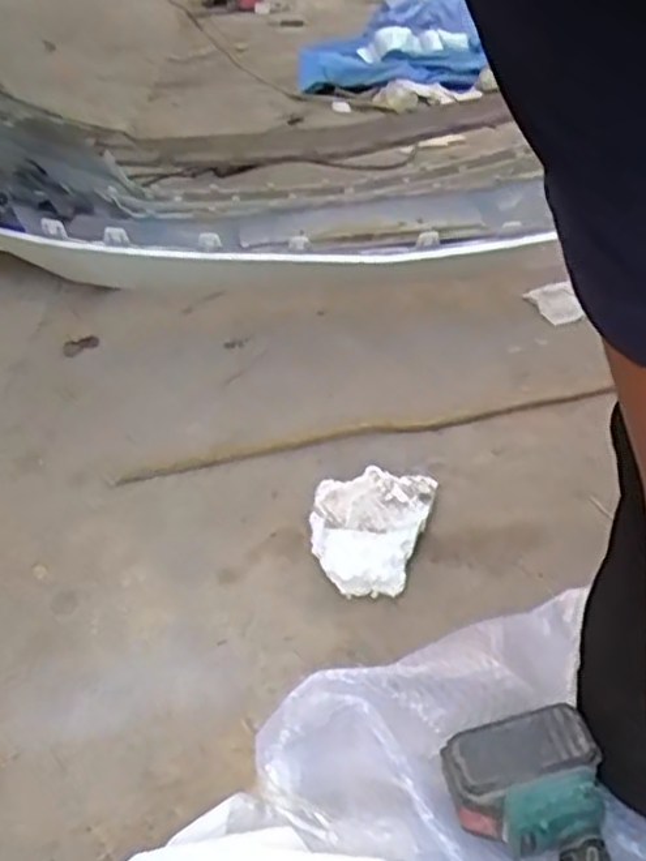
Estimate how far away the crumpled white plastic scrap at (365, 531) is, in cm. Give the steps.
Endpoints: (372, 465), (372, 598)
Real size ≈ 14.9 cm
Size in pixels = 598 − 465 = 133 px
Focal length ≈ 880 px
Depth = focal length × real size ÷ size in pixels = 880 × 14.9 ÷ 133 = 98.6 cm
